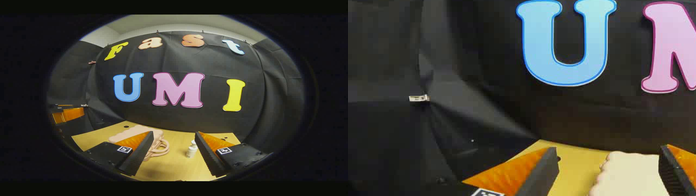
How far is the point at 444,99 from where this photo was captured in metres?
0.881

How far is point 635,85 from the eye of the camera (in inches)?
23.23

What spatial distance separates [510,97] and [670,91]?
0.585 metres

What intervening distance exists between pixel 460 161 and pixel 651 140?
31.20 inches

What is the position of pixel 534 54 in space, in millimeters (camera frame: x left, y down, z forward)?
(-39, -158, 679)

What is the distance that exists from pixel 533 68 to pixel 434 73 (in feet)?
1.495

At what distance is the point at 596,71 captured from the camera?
616mm

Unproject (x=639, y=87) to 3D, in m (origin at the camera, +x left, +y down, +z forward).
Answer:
(-0.363, -0.027, 0.586)

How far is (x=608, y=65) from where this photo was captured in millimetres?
605

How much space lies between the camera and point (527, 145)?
0.943 metres

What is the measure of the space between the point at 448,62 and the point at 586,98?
582 mm

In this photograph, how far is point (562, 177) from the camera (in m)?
0.658

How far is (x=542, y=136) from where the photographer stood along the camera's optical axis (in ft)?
3.015

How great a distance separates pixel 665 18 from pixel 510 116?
0.743 metres

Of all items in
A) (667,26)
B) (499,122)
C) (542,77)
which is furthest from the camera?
(499,122)

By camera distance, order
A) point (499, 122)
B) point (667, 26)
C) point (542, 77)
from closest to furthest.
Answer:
1. point (667, 26)
2. point (542, 77)
3. point (499, 122)

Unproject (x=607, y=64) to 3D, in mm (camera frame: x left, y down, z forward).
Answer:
(-263, -117, 603)

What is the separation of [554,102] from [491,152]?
0.404 meters

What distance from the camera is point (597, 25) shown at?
1.881 ft

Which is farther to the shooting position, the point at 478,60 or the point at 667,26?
the point at 478,60

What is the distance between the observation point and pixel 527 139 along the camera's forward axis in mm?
945

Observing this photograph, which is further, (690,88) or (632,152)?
(632,152)

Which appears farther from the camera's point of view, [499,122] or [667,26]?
[499,122]
